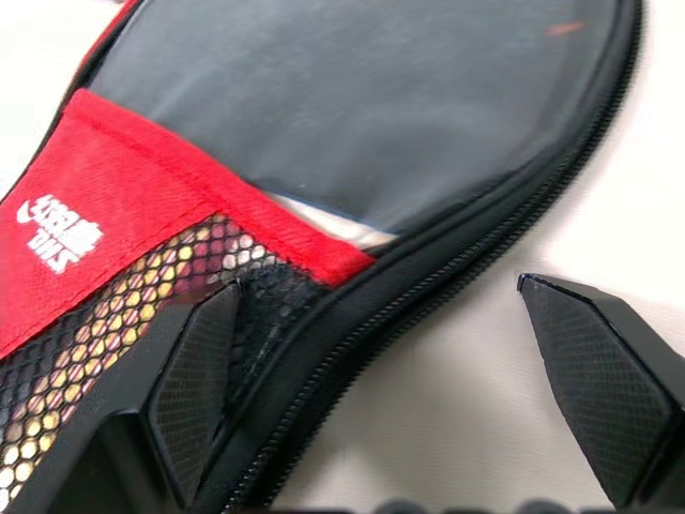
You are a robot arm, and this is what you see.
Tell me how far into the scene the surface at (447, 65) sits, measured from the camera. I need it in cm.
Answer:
12.1 centimeters
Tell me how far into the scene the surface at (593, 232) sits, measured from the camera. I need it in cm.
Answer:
10.4 centimeters
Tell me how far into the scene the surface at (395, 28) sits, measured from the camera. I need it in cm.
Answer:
13.1 centimeters
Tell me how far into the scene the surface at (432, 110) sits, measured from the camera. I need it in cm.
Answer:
11.5 centimeters
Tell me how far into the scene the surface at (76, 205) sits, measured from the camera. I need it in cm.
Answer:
12.8 centimeters
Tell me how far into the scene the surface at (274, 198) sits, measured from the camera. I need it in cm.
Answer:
11.7 centimeters
